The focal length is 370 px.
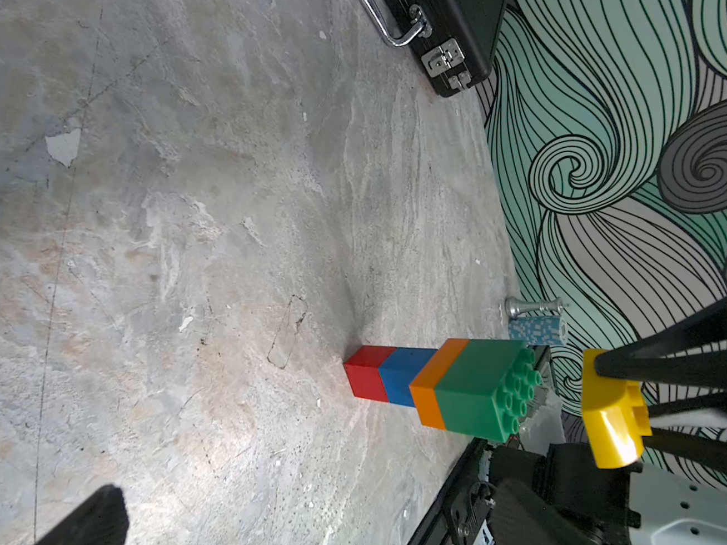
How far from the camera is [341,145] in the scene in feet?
1.169

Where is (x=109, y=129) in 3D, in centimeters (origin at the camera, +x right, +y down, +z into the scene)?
(-14.8, -7.8, 20.1)

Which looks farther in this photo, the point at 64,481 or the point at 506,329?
the point at 506,329

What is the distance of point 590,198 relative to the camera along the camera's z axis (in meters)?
0.654

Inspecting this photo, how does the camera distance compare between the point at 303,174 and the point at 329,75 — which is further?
the point at 329,75

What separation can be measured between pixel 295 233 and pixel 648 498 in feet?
1.312

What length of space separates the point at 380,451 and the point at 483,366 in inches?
6.05

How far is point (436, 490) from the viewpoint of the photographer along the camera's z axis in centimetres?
42.5

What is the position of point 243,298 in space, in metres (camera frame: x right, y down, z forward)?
(-0.087, 0.018, 0.259)

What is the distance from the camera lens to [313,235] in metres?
0.318

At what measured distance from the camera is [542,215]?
69.4 centimetres

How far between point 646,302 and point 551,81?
358 mm

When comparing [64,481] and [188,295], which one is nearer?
[64,481]

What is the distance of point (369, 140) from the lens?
0.389 m

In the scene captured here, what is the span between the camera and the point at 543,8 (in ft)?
1.934

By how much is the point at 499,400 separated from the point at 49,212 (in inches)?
10.75

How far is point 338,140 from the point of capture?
13.91 inches
